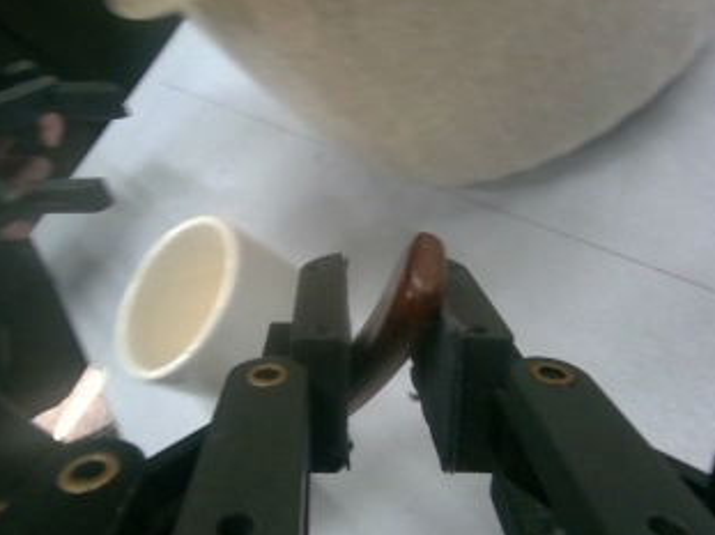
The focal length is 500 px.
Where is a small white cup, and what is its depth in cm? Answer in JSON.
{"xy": [235, 292], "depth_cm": 15.9}
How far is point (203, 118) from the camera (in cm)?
38.3
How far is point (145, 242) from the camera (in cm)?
35.8
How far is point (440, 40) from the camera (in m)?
0.122
